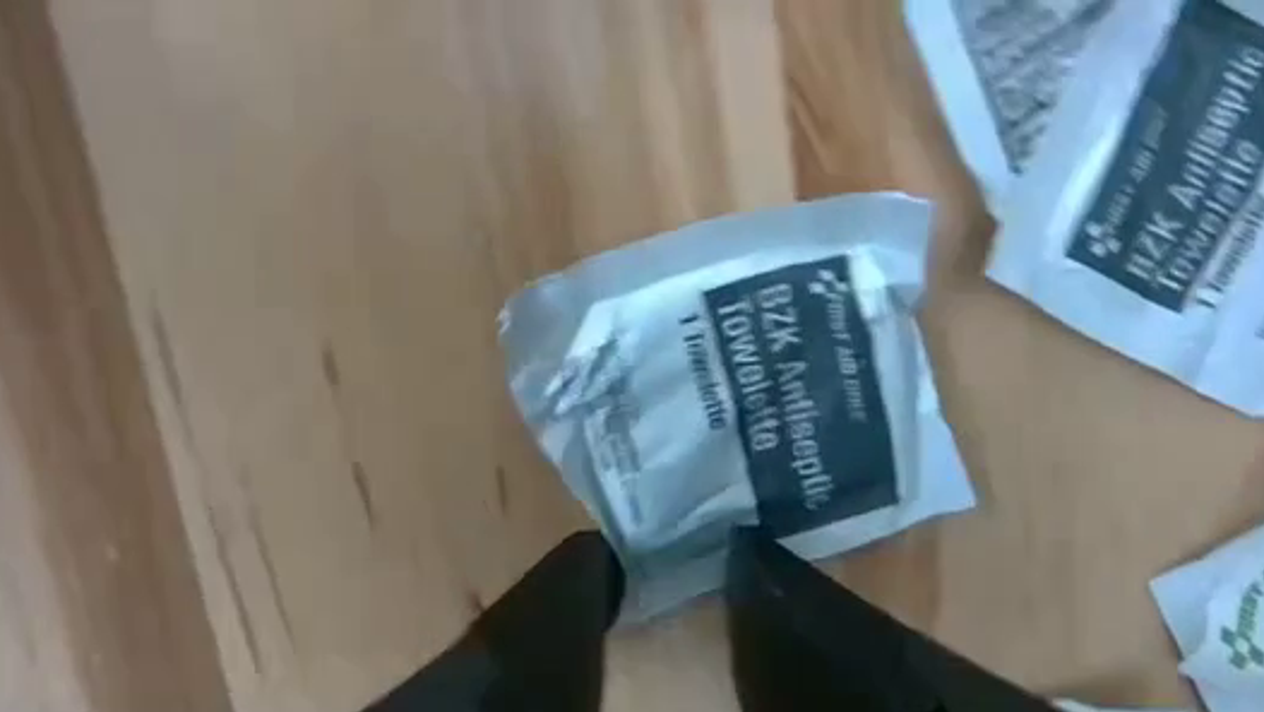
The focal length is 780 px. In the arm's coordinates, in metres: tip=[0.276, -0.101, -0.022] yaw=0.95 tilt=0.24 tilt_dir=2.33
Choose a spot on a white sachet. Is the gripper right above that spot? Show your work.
White sachet: at (746, 395)
Spot straight below the gripper: (677, 575)
Error right in the image ≈ 0.006 m
Error up in the image ≈ 0.026 m
Image right, in the arm's axes = (cos(yaw), sin(yaw)) = (cos(0.95), sin(0.95)) = (0.582, 0.813)
Image up, in the arm's axes = (-sin(yaw), cos(yaw)) = (-0.813, 0.582)
Move = error right × image right + error up × image up = 0.006 × (0.582, 0.813) + 0.026 × (-0.813, 0.582) = (-0.018, 0.020) m
New position = tip + move = (0.276, -0.101) + (-0.018, 0.020) = (0.258, -0.081) m
Length of the move = √((-0.018)² + 0.020²) = 0.027 m
Lined up (within 0.02 m)? 0.027 ≥ 0.02, so no
